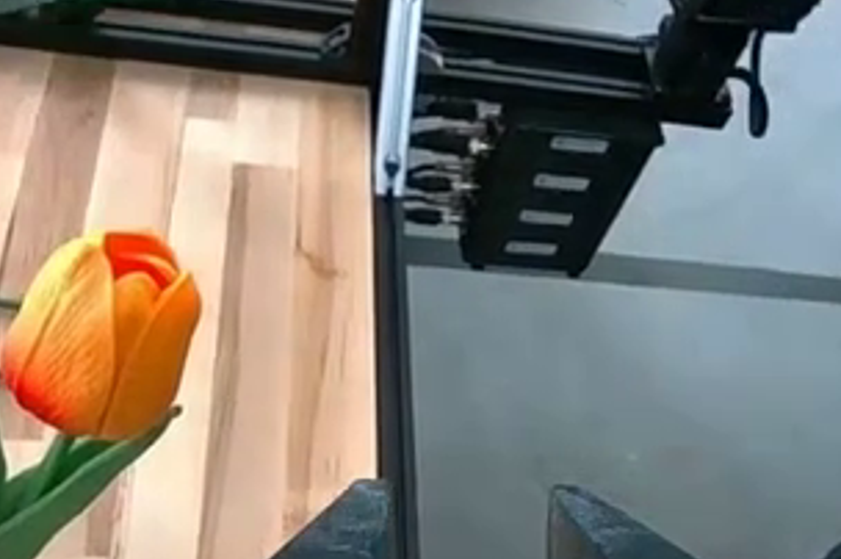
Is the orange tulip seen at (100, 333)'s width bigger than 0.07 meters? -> No.
